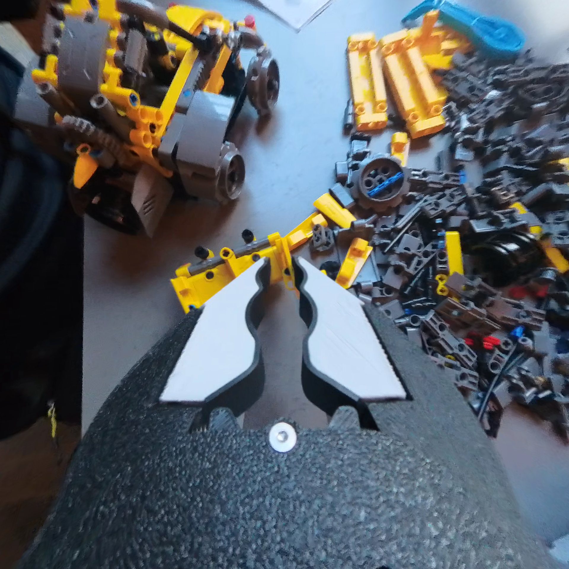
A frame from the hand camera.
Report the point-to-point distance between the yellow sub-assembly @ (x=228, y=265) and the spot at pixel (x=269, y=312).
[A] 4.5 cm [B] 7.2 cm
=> A
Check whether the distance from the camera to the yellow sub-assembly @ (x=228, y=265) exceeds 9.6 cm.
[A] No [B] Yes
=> B
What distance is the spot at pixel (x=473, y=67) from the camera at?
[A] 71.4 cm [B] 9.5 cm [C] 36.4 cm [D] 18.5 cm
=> D
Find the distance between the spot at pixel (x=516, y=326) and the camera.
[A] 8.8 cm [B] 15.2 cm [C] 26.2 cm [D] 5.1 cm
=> B
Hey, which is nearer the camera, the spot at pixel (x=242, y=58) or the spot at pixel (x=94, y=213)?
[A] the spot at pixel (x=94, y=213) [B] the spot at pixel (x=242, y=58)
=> A
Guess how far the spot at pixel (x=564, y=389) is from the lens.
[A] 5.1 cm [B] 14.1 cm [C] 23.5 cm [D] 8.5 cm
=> B
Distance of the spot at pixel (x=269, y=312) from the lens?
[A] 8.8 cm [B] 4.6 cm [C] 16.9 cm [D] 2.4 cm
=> C
